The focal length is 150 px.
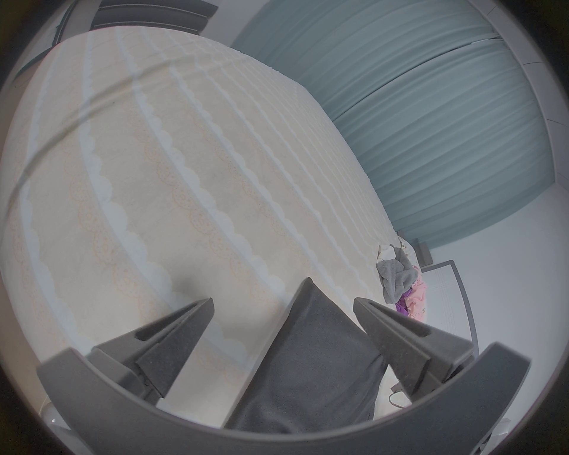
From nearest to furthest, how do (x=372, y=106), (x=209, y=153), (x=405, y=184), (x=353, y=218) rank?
(x=209, y=153)
(x=353, y=218)
(x=372, y=106)
(x=405, y=184)

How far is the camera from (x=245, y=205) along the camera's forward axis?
17.3cm

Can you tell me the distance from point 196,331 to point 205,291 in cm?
4.8

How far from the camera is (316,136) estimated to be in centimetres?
47.3

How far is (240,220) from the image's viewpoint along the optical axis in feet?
0.528

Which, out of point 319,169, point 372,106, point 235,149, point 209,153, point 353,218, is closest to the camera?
point 209,153

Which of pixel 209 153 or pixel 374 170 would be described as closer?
pixel 209 153

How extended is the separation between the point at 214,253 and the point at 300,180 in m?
0.206

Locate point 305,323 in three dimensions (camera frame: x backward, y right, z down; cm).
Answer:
(-15.7, 2.4, 10.9)

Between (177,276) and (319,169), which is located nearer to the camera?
(177,276)

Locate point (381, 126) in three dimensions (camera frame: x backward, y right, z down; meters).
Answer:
(-1.045, 0.844, -0.880)

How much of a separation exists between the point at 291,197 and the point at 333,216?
0.425ft

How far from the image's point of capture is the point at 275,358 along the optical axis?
11.4 cm

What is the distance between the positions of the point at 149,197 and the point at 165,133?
0.274ft

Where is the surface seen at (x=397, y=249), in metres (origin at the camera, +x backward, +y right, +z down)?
(-0.536, 0.460, 0.087)

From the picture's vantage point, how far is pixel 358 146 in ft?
4.017

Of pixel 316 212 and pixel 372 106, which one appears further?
pixel 372 106

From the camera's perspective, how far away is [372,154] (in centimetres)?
120.3

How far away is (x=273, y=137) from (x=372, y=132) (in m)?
1.333

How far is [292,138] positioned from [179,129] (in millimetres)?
255

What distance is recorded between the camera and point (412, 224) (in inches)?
52.52

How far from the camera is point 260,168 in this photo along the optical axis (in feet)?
0.701

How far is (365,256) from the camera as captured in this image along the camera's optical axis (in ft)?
1.253
